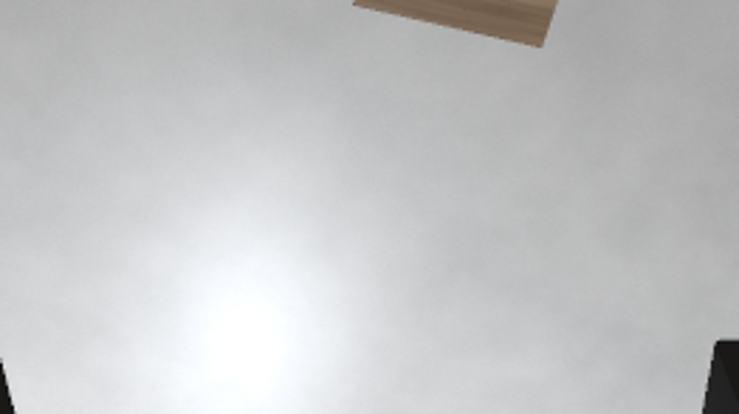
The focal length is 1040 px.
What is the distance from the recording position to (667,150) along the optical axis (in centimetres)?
34.3

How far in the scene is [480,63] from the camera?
0.33m

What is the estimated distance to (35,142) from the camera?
13.53 inches

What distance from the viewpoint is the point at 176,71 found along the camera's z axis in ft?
1.08

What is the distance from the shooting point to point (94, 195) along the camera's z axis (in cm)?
35.4

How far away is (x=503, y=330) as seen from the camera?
0.38 meters
